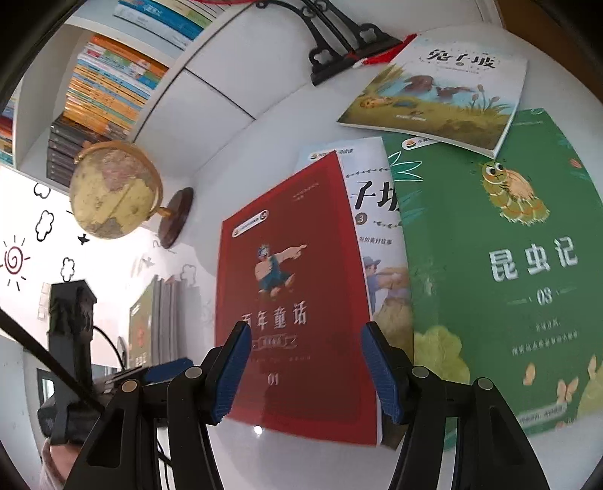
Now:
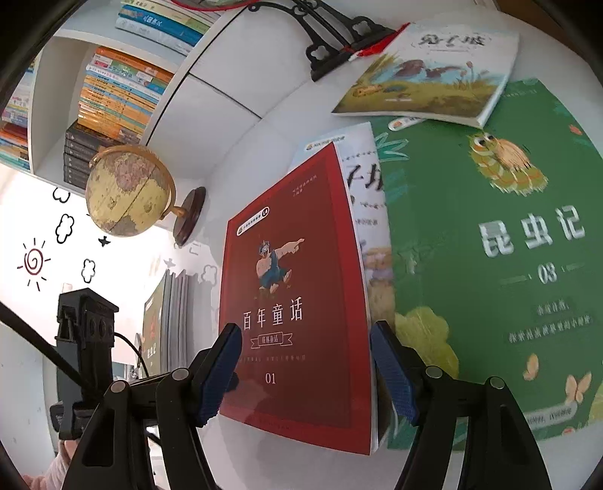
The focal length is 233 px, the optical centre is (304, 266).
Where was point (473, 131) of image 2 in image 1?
[486, 160]
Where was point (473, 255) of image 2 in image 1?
[481, 278]
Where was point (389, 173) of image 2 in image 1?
[405, 194]
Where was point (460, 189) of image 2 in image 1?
[472, 216]
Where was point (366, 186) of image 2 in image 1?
[378, 204]
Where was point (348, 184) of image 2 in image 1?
[356, 198]
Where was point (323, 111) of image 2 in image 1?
[326, 119]
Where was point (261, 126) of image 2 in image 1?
[255, 127]
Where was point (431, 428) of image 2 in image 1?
on the gripper
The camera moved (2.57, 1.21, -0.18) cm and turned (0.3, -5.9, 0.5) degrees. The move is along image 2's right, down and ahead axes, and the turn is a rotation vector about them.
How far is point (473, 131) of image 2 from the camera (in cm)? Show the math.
Match in image 1: (486, 160)
Lens distortion: too large to triangulate
Estimated depth: about 9.7 cm
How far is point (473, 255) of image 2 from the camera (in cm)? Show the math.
Match in image 1: (481, 278)
Lens distortion: too large to triangulate
Estimated depth: about 9.1 cm
